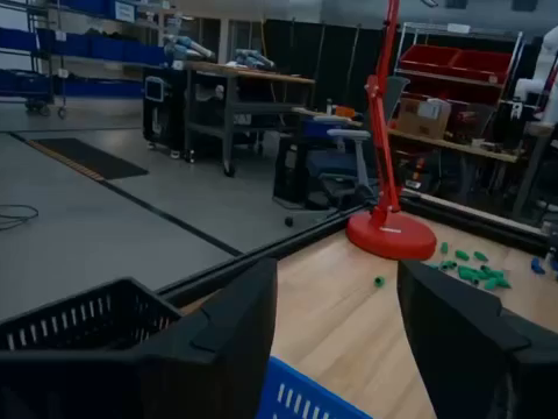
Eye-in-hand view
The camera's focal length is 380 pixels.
please estimate depth for point (326, 180)
In metres, please. Digits only.
2.36
please estimate depth for point (112, 55)
In metres, please. Digits only.
4.62
please estimate depth for point (342, 261)
In metres, please. Digits only.
0.54
